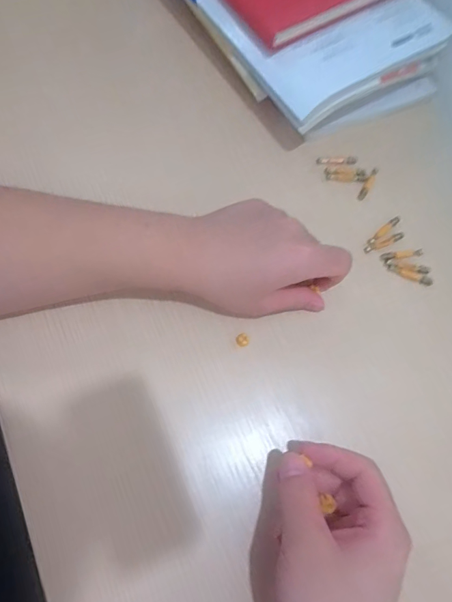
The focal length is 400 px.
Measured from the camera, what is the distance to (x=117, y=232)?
0.291m

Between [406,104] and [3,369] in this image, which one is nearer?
[3,369]

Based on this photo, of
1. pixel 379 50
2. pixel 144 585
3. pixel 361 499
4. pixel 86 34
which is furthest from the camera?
pixel 86 34

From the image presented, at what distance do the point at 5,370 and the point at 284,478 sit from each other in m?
0.232

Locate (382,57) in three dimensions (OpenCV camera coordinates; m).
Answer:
(0.141, -0.219, 0.359)

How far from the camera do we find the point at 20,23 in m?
0.489

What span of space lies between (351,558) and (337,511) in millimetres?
47

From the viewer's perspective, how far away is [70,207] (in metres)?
0.298

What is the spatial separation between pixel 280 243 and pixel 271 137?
17.5 centimetres

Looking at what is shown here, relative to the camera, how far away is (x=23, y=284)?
30.8 centimetres

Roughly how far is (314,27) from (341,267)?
228 millimetres

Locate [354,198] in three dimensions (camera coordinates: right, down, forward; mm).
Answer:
(124, -99, 387)

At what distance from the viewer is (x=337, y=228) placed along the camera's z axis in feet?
1.241

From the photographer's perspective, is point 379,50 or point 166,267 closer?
point 166,267

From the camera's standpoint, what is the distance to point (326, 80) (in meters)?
0.349

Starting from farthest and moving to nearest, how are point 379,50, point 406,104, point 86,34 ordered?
point 86,34
point 406,104
point 379,50

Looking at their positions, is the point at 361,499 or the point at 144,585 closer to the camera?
the point at 361,499

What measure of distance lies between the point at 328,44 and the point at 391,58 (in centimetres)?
5.8

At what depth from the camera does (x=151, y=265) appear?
1.000 ft

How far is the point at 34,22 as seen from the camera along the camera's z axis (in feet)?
1.609

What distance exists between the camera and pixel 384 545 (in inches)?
8.84

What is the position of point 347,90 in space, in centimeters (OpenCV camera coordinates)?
(10.8, -18.6, 35.3)

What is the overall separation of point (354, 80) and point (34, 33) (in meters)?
0.408
